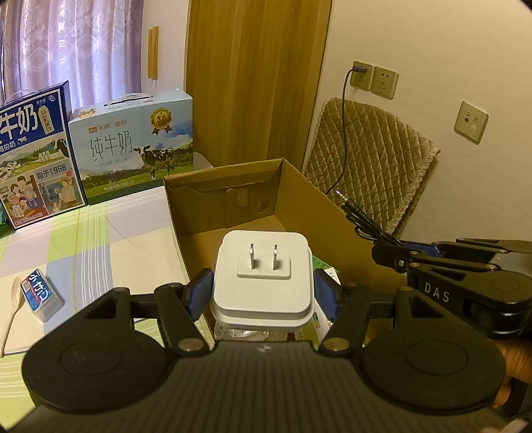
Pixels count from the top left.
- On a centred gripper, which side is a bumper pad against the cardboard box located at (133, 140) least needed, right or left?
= right
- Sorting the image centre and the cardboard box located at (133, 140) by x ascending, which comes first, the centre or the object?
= the object
